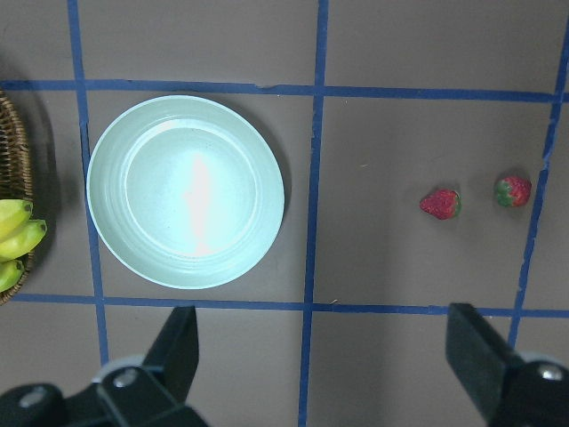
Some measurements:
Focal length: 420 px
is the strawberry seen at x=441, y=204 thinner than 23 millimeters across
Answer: No.
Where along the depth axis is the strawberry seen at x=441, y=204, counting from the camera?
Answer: Around 414 millimeters.
